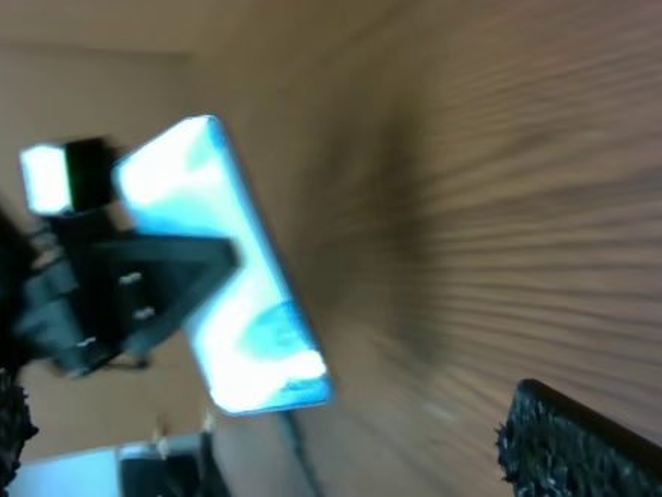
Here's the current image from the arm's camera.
Please say distance from gripper finger tip until the phone at (x=177, y=178). (Unit: inches)
Answer: 6.9 inches
